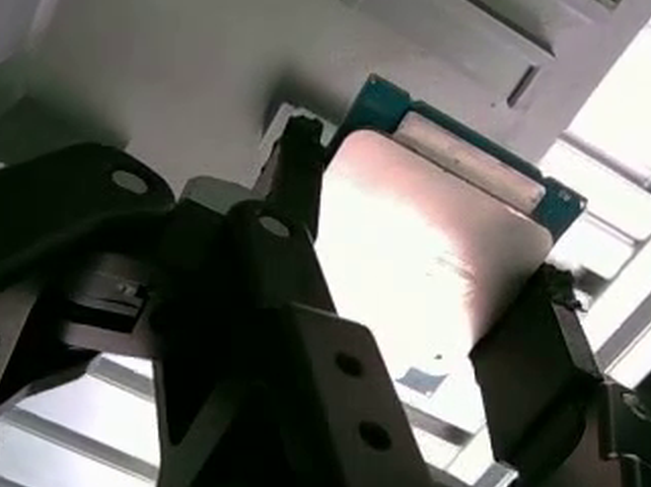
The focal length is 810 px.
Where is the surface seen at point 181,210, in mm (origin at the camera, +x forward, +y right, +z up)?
(114, -20, 5)

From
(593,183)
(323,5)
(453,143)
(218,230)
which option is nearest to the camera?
(218,230)

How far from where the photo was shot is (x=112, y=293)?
0.339 feet

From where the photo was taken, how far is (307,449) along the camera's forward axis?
0.07 metres

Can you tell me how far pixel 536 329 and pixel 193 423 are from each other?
0.221 ft

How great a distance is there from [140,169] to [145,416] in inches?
8.39

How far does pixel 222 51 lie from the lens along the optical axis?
0.753 ft

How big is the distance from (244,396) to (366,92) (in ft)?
0.21

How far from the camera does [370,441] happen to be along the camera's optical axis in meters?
0.08

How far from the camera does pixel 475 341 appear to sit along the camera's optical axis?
0.15 m

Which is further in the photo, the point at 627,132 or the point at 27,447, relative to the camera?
the point at 27,447

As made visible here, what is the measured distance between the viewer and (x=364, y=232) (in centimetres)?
14.0

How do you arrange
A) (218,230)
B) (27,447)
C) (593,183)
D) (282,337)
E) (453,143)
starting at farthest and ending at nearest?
(27,447), (593,183), (453,143), (218,230), (282,337)

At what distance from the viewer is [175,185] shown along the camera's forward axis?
9.87 inches

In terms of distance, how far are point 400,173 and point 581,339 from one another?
0.135ft

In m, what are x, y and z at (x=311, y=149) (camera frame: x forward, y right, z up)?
(0.137, -0.002, 0.016)

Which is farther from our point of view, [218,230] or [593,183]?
[593,183]

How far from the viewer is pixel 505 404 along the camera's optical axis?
138 mm

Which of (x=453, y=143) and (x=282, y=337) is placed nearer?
(x=282, y=337)

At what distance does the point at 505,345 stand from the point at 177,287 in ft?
0.22

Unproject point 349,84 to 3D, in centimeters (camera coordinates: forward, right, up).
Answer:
(23.1, 0.7, 4.5)

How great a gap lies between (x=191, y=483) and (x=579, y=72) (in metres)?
0.18

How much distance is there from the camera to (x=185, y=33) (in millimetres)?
228
